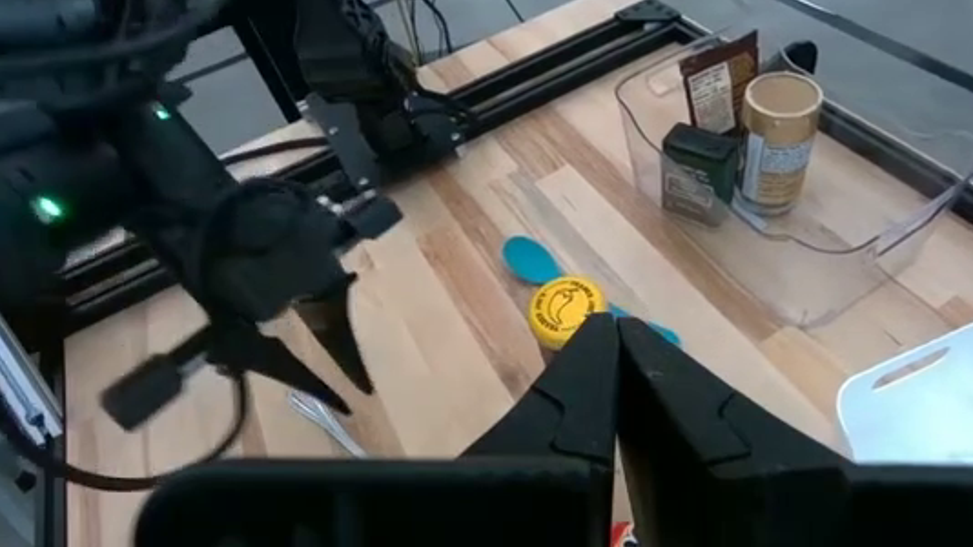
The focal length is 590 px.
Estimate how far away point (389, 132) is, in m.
0.607
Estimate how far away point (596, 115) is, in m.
0.665
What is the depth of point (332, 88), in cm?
54.9
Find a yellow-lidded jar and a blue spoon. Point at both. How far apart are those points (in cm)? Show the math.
Yellow-lidded jar: pixel (567, 299), depth ≈ 36.9 cm
Blue spoon: pixel (531, 261), depth ≈ 52.6 cm
Gap in the image plane ≈ 3.6 cm
Depth gap = 52.6 − 36.9 = 15.7 cm
Total distance = √(gap in the image plane² + depth gap²) = √(3.6² + 15.7²) = 16.1 cm
